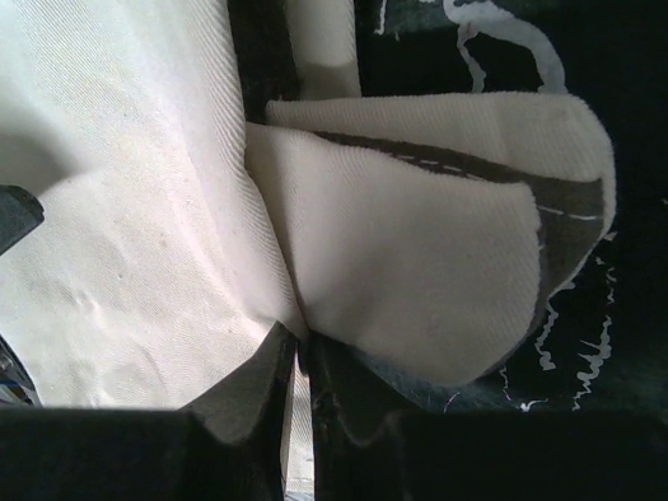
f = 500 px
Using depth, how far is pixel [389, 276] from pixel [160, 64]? ~7 centimetres.
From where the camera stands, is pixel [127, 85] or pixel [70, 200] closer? Pixel [127, 85].
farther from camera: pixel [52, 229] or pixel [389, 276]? Pixel [52, 229].
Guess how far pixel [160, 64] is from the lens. ~11 centimetres.
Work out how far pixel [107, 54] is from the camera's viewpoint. ~12 centimetres.
